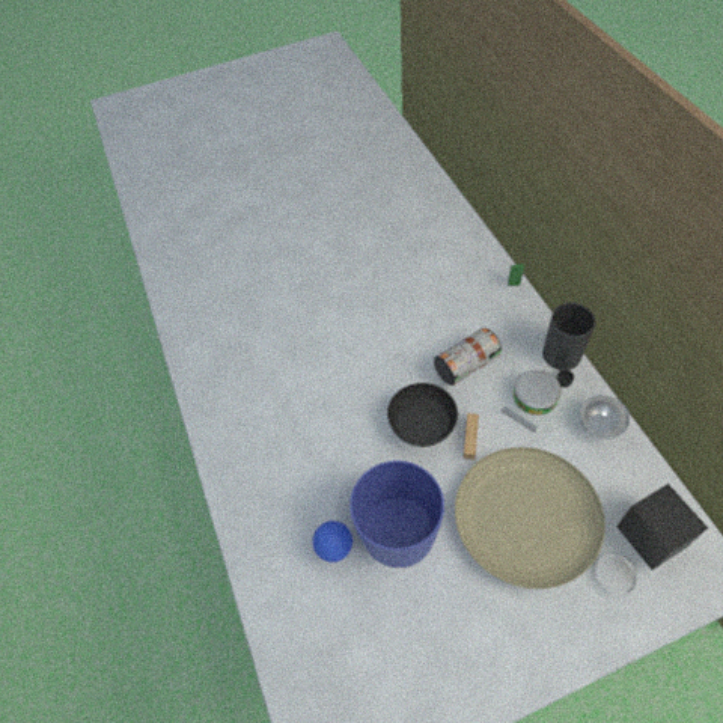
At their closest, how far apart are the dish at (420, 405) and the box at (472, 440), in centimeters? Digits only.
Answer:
1.9
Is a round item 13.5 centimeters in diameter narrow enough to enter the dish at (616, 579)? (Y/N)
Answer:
N
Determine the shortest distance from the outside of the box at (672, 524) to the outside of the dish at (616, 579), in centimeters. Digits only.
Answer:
2.3
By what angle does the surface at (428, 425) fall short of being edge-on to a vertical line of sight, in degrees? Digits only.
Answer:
90
